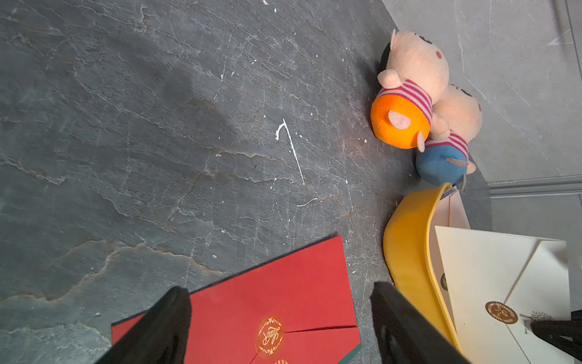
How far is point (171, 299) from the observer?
86 mm

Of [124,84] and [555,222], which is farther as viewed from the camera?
[555,222]

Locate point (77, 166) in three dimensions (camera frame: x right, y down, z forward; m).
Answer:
(-0.132, -0.009, 0.148)

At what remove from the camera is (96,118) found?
156 mm

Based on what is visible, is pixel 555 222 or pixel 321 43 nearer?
pixel 321 43

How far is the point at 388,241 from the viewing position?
13.62 inches

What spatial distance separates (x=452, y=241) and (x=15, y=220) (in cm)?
40.3

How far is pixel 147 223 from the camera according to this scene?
171mm

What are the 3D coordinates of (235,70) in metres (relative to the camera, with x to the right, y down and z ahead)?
(-0.053, -0.101, 0.230)

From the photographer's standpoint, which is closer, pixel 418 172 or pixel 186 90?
pixel 186 90

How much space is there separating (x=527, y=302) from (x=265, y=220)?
1.005 ft

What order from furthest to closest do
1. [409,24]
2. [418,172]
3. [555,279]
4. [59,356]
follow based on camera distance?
[409,24] > [418,172] > [555,279] > [59,356]

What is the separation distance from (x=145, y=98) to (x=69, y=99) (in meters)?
0.043

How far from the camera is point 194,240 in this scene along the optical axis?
19.1cm

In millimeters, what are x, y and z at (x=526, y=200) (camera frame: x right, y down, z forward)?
(699, 48, 779)

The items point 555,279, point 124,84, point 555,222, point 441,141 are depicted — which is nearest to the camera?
point 124,84

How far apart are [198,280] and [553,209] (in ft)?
3.203

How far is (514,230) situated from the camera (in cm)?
77.1

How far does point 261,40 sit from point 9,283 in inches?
10.08

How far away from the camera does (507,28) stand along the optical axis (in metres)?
0.479

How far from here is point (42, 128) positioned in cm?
13.8

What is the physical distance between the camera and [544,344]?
12.08 inches

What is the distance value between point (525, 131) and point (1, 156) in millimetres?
922
